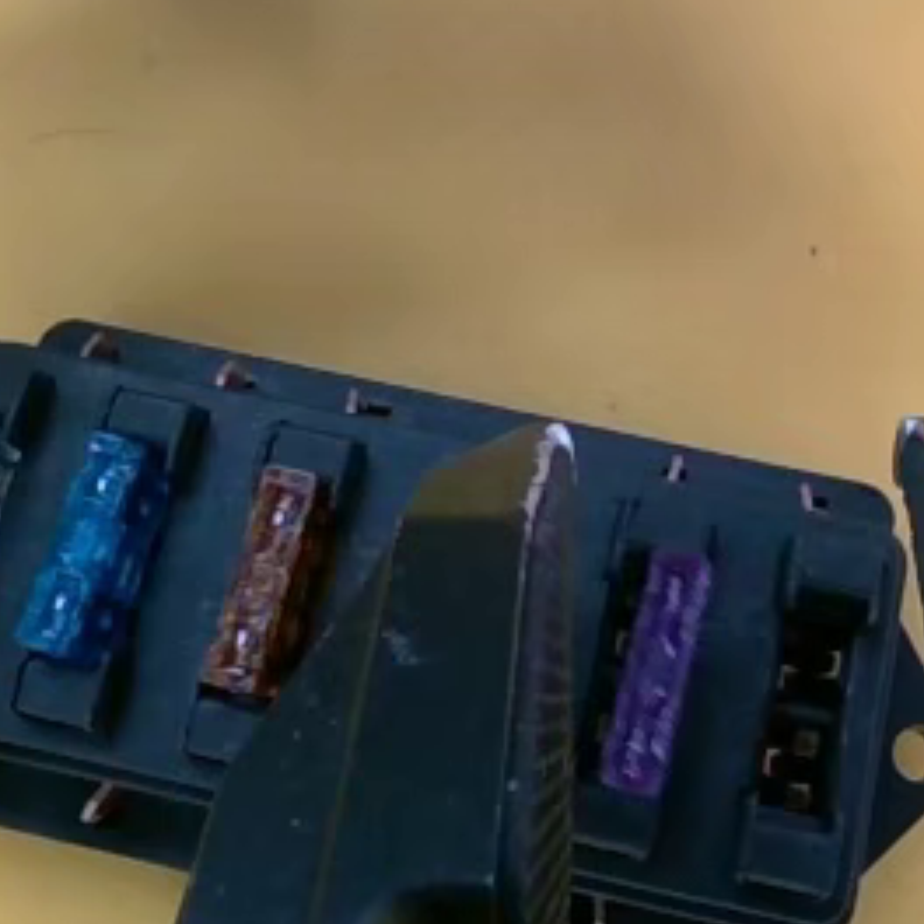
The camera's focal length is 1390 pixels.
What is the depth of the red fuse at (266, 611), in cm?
12.0
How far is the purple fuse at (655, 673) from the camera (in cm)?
11.9
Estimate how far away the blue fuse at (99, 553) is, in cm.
12.0
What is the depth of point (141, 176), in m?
0.162
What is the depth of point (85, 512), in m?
0.124
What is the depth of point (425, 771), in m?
0.063
